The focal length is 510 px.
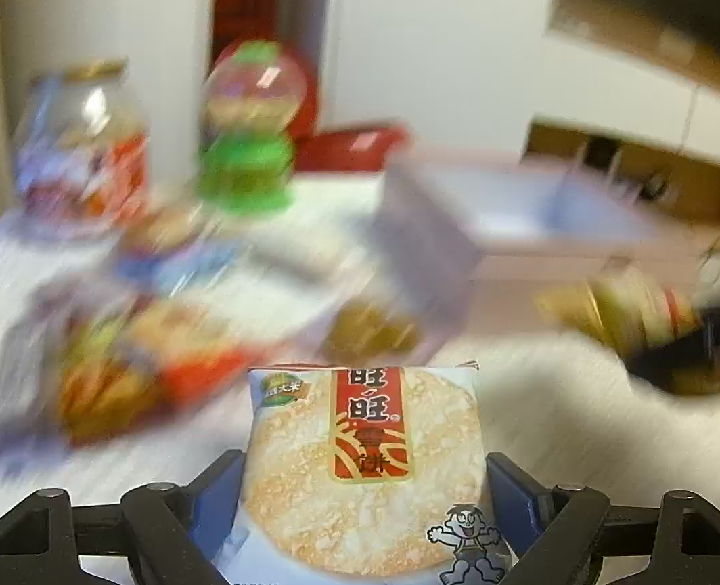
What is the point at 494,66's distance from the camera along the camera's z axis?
916 millimetres

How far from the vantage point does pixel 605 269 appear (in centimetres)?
31.3

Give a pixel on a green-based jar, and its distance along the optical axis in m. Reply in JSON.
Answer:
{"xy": [246, 143], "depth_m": 0.431}

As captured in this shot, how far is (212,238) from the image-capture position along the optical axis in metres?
0.37

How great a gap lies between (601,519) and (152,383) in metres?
0.19

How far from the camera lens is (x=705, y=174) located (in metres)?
1.67

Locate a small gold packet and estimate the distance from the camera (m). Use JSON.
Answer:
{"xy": [368, 326], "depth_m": 0.277}

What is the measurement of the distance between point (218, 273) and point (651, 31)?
1423 millimetres

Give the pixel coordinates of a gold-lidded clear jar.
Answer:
(84, 143)

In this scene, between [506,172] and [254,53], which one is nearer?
[254,53]

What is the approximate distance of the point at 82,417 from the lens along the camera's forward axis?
0.635 ft

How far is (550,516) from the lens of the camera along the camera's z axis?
90 mm

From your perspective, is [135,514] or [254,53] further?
[254,53]

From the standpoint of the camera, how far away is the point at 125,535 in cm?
8.0

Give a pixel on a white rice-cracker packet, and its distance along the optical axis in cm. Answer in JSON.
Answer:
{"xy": [354, 523], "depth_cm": 11.4}

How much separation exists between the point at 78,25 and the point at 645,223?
0.69m

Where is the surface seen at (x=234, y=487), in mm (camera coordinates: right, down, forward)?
(-32, 48, 117)

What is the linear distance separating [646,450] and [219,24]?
1124mm

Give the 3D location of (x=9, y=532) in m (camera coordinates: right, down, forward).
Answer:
(-0.063, 0.041, 0.066)

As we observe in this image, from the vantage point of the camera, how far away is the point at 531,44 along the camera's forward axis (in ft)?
2.99

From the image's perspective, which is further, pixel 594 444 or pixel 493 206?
pixel 493 206
